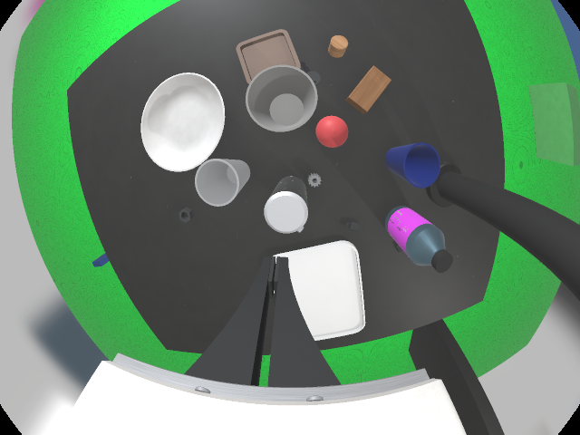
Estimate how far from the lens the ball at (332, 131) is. 11.6 inches.
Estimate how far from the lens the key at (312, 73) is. 12.0 inches.
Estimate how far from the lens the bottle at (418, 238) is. 10.7 inches.
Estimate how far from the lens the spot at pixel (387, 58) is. 11.2 inches.
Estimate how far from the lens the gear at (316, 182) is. 13.7 inches.
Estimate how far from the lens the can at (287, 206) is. 9.8 inches.
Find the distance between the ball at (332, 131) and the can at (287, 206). 5.4 inches.
